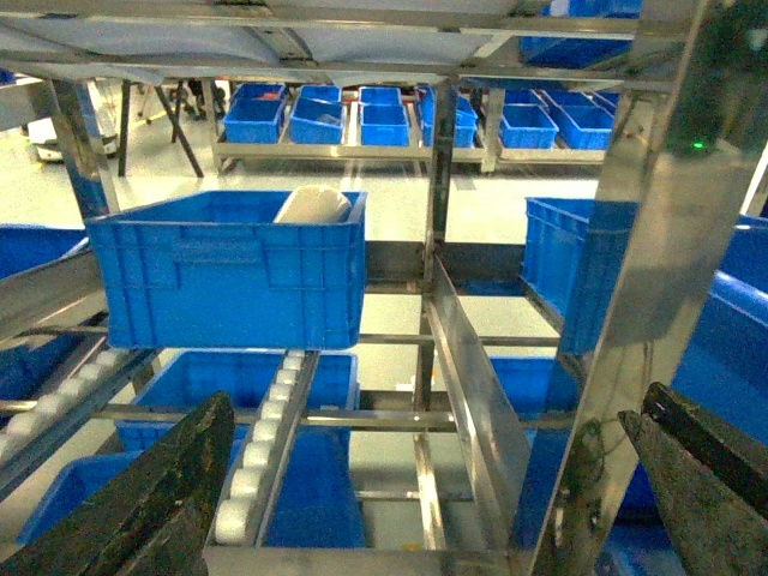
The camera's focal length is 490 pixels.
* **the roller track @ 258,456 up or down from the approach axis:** down
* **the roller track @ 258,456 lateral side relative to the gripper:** left
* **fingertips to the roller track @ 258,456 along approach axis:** 22.2 cm
